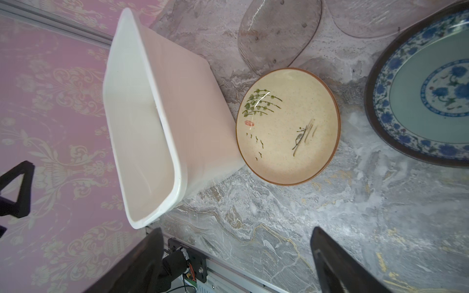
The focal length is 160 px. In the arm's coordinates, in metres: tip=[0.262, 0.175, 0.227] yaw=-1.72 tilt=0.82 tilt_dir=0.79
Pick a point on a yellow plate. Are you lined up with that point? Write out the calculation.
Yellow plate: at (289, 115)
Where the gripper would land if it went straight down: (324, 174)
Offset right in the image ≈ -0.055 m
Offset up in the image ≈ 0.092 m
Image right, in the arm's axes = (cos(yaw), sin(yaw)) = (cos(-1.72), sin(-1.72)) = (-0.149, -0.989)
Image up, in the arm's axes = (-sin(yaw), cos(yaw)) = (0.989, -0.149)
Move = offset right × image right + offset up × image up = -0.055 × (-0.149, -0.989) + 0.092 × (0.989, -0.149) = (0.099, 0.041) m
Goal = tip + move = (0.262, 0.175) + (0.099, 0.041) = (0.361, 0.216) m
Length of the move = √(0.099² + 0.041²) = 0.107 m
Lined up (within 0.02 m)? 0.107 ≥ 0.02, so no
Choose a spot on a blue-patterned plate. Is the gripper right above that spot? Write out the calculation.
Blue-patterned plate: at (417, 84)
Where the gripper would land if it went straight down: (324, 174)
Offset right in the image ≈ 0.097 m
Offset up in the image ≈ 0.111 m
Image right, in the arm's axes = (cos(yaw), sin(yaw)) = (cos(-1.72), sin(-1.72)) = (-0.149, -0.989)
Image up, in the arm's axes = (-sin(yaw), cos(yaw)) = (0.989, -0.149)
Move = offset right × image right + offset up × image up = 0.097 × (-0.149, -0.989) + 0.111 × (0.989, -0.149) = (0.095, -0.112) m
Goal = tip + move = (0.262, 0.175) + (0.095, -0.112) = (0.357, 0.063) m
Length of the move = √(0.095² + (-0.112)²) = 0.147 m
Lined up (within 0.02 m)? 0.147 ≥ 0.02, so no
